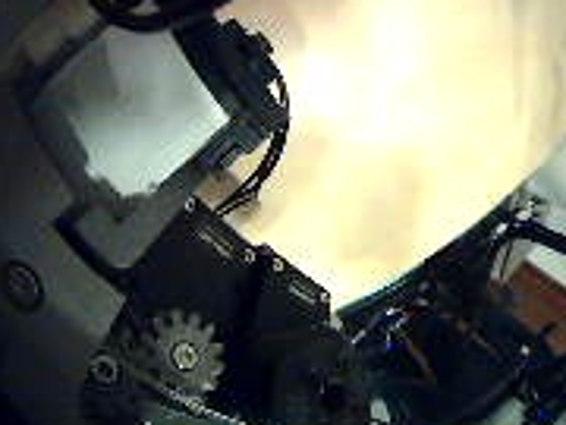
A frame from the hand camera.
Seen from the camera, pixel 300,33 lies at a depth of 8 cm.
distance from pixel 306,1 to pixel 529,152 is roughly 27 cm
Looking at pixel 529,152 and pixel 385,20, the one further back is pixel 529,152.
